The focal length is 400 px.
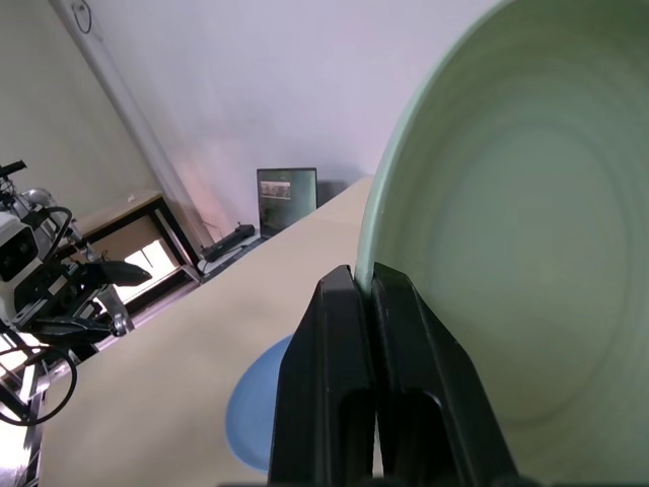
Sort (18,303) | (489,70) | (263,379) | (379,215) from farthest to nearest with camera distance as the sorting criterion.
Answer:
(263,379) > (18,303) > (489,70) > (379,215)

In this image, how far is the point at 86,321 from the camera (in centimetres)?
33.0

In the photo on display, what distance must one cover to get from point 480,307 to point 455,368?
6.1cm

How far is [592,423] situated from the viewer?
0.462ft

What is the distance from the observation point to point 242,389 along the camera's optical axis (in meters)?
0.444

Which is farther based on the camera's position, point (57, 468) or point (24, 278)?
point (57, 468)

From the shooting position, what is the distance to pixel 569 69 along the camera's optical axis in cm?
12.4

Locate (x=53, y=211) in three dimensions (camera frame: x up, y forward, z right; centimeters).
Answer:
(3.2, 37.5, -25.3)

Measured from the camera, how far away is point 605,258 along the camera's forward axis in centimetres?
14.8

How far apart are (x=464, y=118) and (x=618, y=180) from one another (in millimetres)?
77

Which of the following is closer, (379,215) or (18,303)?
(379,215)

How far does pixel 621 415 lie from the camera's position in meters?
0.143

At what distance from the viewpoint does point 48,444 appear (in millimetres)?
530

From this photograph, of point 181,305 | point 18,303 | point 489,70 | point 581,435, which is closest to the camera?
point 489,70

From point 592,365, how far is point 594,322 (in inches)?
0.63

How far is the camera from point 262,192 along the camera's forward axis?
4.005 feet

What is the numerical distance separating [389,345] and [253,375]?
42.1 centimetres

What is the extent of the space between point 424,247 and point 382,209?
1.39 inches

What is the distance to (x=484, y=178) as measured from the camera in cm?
12.0

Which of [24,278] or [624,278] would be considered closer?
[624,278]

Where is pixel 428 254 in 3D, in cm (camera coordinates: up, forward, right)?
(-0.2, 11.3, 3.0)

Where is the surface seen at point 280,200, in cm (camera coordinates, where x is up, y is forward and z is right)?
(12.8, 114.8, -11.6)

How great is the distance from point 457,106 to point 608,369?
0.118 metres
